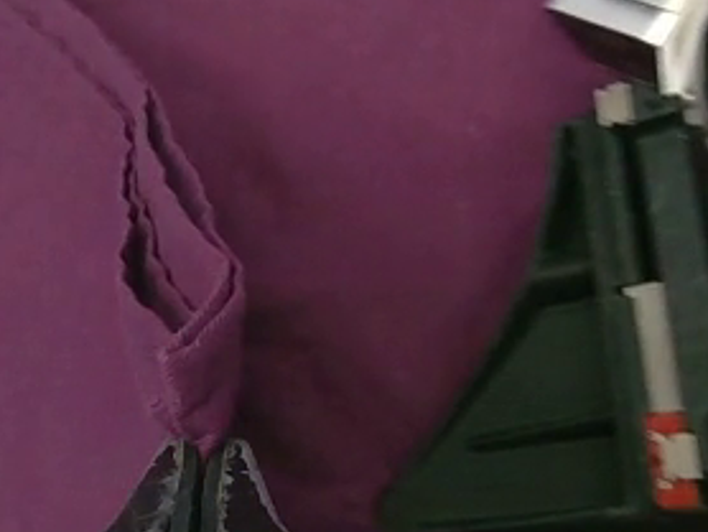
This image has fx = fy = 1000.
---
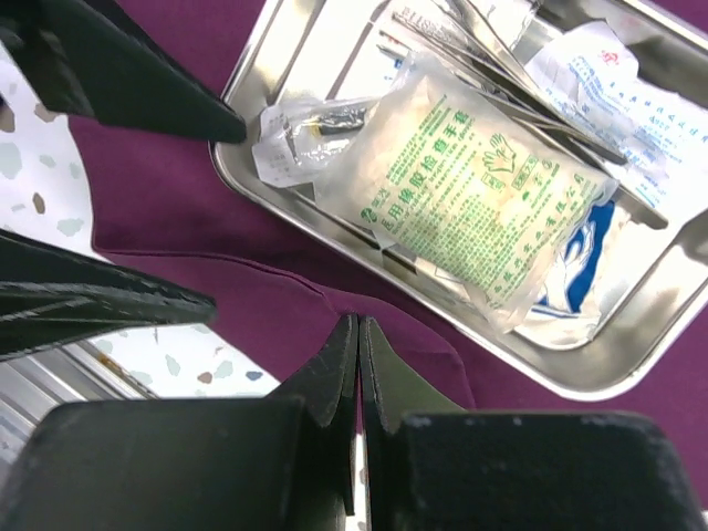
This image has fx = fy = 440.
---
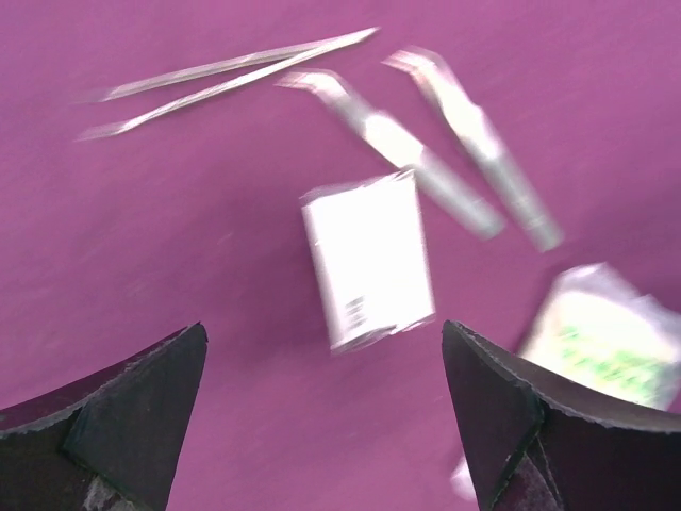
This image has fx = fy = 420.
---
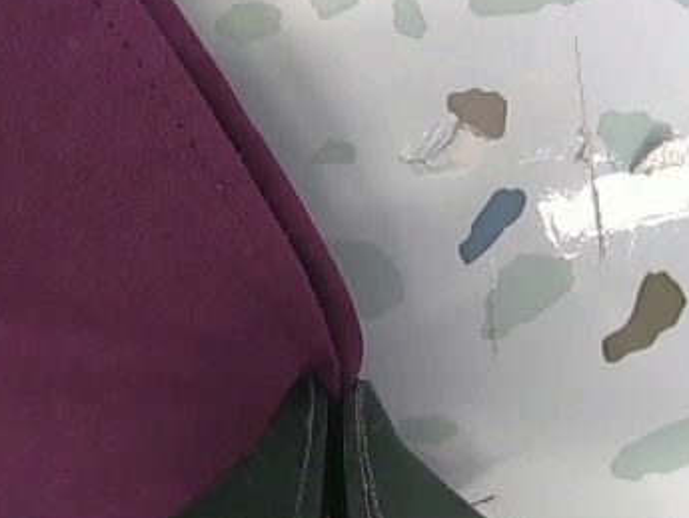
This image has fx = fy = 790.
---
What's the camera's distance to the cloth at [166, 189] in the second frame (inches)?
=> 10.5 inches
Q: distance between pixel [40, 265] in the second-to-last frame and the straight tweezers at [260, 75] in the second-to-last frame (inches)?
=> 4.6 inches
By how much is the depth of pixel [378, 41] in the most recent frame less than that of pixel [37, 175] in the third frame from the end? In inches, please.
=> 5.6 inches
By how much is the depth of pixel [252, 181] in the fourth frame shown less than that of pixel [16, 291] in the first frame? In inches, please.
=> 7.2 inches
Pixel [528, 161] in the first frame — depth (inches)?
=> 12.3 inches
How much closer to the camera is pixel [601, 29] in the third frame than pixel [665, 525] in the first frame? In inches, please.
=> 1.9 inches
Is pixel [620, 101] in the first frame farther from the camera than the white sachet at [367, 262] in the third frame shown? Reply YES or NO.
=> YES
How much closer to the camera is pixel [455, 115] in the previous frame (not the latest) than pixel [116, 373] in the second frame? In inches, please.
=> 4.7 inches
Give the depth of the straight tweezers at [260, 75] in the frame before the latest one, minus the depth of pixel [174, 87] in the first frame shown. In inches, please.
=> -7.1 inches
